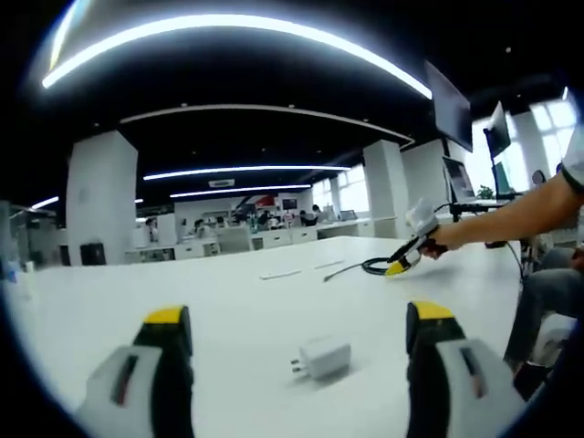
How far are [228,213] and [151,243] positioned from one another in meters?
3.71

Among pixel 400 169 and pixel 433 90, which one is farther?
pixel 400 169

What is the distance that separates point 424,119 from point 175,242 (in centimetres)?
526.3

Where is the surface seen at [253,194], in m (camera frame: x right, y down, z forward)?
(-1.384, -0.762, 6.093)

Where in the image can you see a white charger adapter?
[324,358]

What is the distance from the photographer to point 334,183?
620.1 cm

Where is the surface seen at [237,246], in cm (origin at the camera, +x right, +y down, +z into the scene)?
(-66.6, 32.5, 211.2)

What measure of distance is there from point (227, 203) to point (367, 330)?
6.13m

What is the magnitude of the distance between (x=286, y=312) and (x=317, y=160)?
5.57 meters

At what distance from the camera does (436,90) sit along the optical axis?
0.54 m

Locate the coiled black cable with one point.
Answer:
(369, 265)

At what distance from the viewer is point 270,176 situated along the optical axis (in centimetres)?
580.3

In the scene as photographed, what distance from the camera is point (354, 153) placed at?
5.25m

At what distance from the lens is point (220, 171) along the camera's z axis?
4810mm

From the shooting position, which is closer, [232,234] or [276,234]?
[232,234]

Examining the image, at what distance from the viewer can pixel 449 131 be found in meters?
0.60

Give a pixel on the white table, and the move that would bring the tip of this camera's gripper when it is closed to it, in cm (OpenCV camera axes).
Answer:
(228, 301), offset (-15.1, 13.9, 26.6)

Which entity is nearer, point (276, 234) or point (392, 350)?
point (392, 350)

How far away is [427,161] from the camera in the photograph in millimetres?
4281

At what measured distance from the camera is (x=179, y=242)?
2214mm
